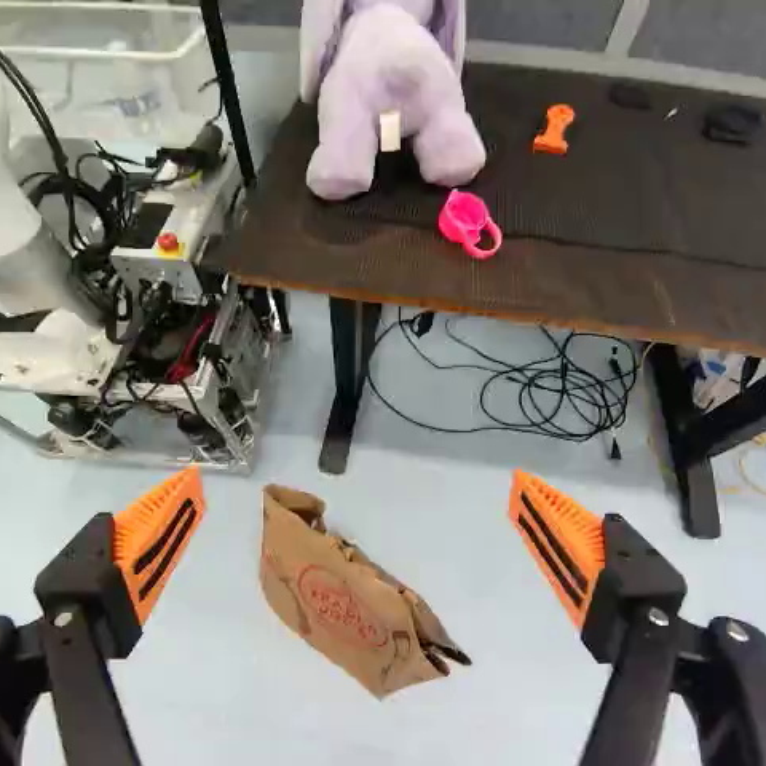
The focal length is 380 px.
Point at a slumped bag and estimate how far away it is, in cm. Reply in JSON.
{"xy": [347, 610], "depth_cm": 64.6}
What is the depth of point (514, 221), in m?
0.443
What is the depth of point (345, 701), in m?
0.729
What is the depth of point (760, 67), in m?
0.642
